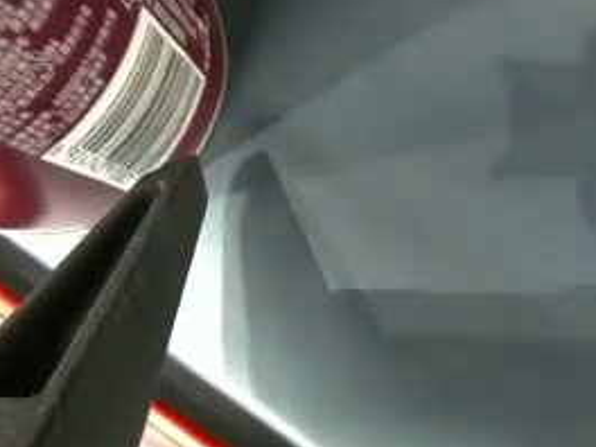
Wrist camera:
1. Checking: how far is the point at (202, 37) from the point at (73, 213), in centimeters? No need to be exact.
4 cm
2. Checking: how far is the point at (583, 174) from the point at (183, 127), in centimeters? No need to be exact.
8 cm
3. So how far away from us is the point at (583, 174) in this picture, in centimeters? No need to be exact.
14 cm
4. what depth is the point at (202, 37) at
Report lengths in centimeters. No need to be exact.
14 cm
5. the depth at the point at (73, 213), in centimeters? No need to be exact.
14 cm
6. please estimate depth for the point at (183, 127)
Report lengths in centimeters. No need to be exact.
14 cm
